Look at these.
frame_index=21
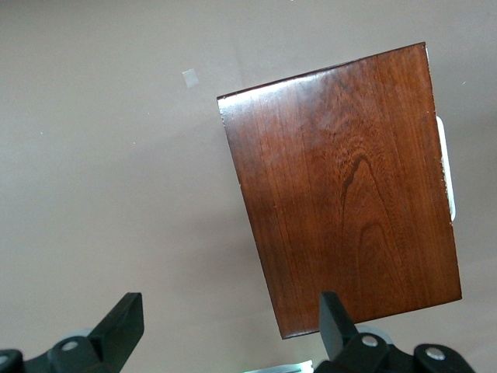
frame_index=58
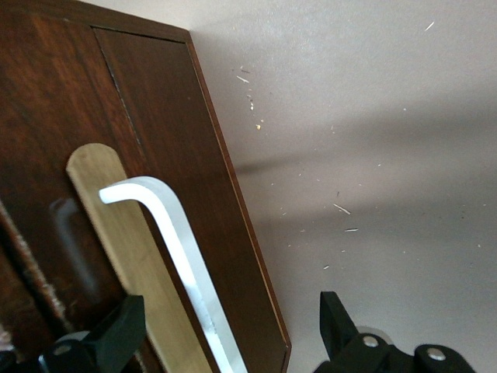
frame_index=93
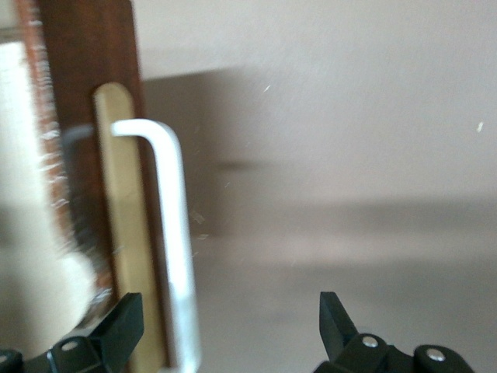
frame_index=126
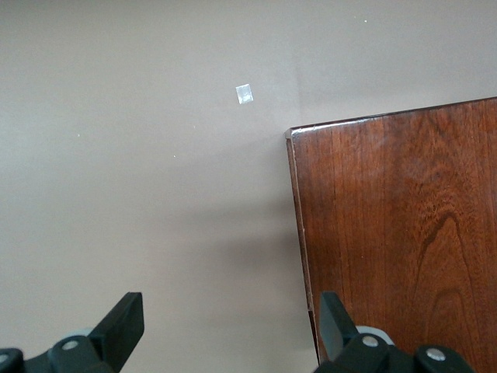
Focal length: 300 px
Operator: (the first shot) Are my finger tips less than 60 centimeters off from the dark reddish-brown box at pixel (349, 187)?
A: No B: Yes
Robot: B
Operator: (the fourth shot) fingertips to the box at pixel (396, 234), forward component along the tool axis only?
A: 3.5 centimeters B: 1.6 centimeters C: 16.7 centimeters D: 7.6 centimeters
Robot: C
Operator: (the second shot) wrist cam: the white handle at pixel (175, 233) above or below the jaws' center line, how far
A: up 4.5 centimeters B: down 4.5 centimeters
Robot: A
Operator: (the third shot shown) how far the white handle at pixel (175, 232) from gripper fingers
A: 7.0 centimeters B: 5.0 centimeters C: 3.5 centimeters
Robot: B
